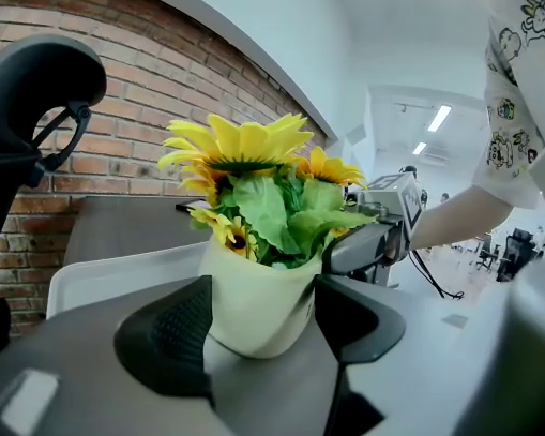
How far is the cream pot at x=258, y=301 located from the spot at pixel x=387, y=118?
451.2 centimetres

What distance is the cream pot at x=258, y=301 from the camera at?
8.3 centimetres

I'd like the distance from the camera to the spot at pixel x=116, y=265.
12.7 centimetres

Estimate the extra distance from the camera to the spot at pixel x=124, y=260 compared with the spot at pixel x=210, y=146.
6.3 centimetres

Between the spot at pixel x=210, y=146 and the spot at pixel x=286, y=79, what's the distance?
86.6 centimetres

Which is at a greater distance from the camera, the spot at pixel x=387, y=118 or the spot at pixel x=279, y=94?
The spot at pixel x=387, y=118

From the camera, how far is the spot at pixel x=223, y=291?
8.5 centimetres

Work out how far the spot at pixel x=116, y=265 is from the spot at pixel x=279, y=94.
103.2 centimetres

